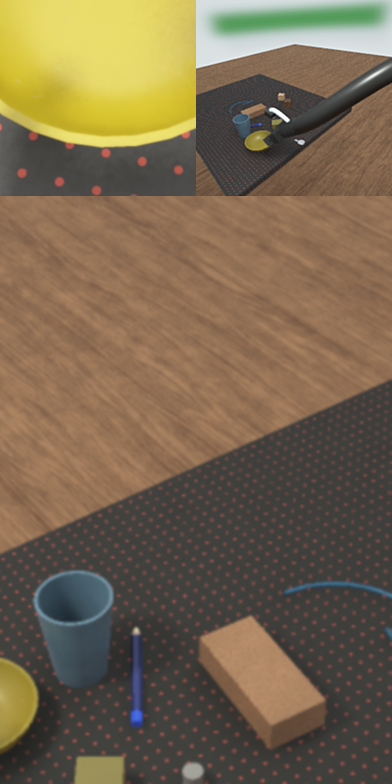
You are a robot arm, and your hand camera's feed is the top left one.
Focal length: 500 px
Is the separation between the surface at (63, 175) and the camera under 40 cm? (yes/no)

yes

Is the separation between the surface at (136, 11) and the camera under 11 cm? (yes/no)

no

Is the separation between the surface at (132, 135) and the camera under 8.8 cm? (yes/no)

no

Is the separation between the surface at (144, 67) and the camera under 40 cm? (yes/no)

yes

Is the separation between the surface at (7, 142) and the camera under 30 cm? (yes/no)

yes

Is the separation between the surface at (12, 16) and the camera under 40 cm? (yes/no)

yes

